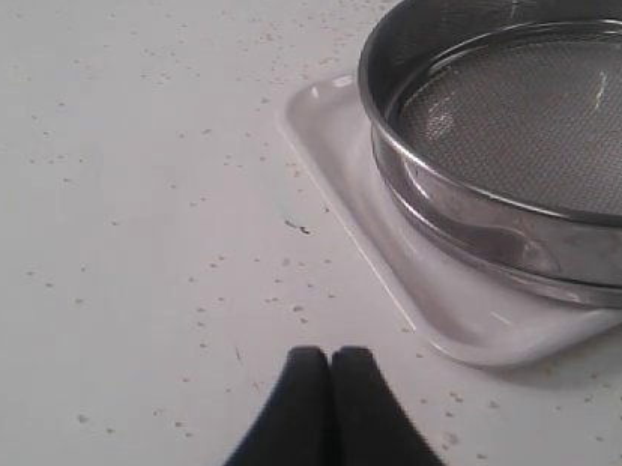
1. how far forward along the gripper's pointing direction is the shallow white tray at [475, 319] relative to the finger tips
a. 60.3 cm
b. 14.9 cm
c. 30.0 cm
b.
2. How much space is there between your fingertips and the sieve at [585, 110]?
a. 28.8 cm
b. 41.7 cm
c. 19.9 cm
a.
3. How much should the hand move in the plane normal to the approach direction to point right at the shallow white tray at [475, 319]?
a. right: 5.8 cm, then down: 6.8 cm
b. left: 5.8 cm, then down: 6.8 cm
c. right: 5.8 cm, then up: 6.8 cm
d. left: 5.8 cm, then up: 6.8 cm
a.
